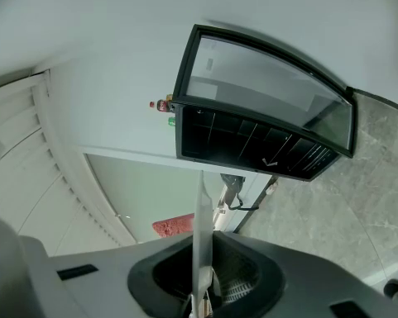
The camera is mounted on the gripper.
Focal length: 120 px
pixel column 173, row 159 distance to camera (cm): 128.4
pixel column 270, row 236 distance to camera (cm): 119.2
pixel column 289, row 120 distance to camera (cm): 50.1
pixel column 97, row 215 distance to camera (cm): 214.7
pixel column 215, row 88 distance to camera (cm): 49.1
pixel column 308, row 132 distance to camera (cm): 47.6
